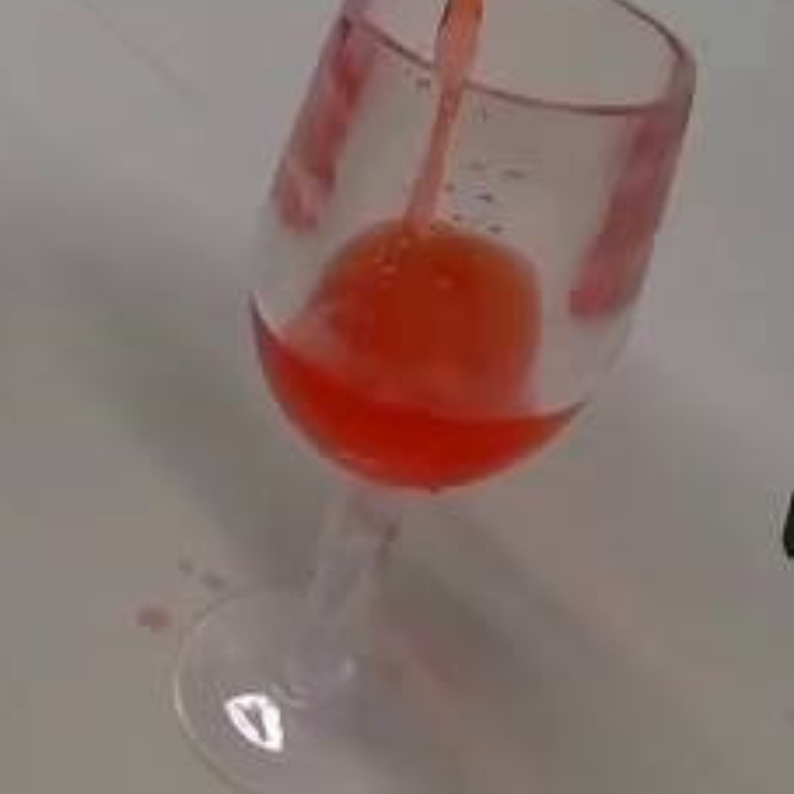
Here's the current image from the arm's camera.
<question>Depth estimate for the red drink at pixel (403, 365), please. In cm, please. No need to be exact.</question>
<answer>24 cm</answer>
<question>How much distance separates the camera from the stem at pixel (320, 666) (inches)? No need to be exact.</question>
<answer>13 in</answer>
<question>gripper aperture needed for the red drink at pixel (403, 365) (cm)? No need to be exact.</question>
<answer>5 cm</answer>
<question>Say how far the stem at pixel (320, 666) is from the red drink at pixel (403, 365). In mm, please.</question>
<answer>119 mm</answer>
